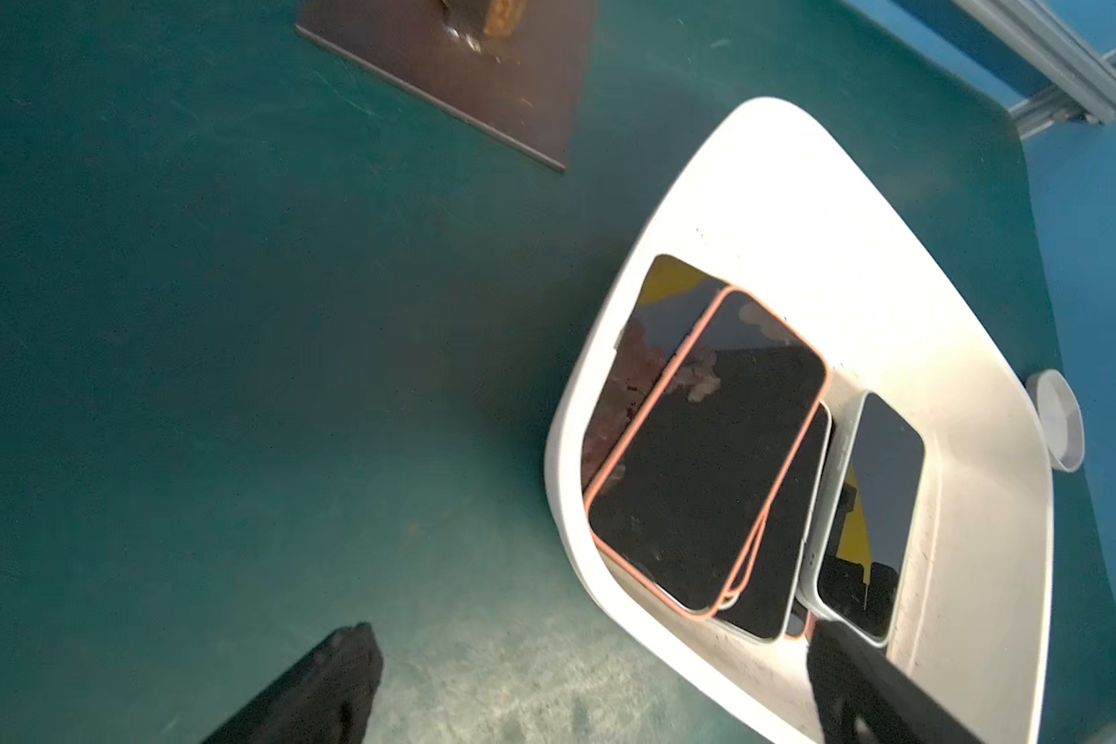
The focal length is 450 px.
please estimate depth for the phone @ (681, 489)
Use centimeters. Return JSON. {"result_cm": 21}
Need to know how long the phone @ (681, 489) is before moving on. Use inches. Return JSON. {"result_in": 6}
